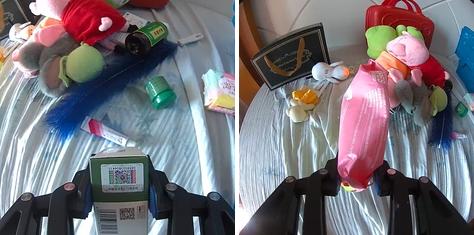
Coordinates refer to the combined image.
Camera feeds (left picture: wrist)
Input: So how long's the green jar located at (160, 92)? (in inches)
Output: Roughly 2.1 inches at its longest.
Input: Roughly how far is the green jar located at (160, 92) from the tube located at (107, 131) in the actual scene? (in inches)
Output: They're about 4.1 inches apart.
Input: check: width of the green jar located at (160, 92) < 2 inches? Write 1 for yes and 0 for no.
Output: 1
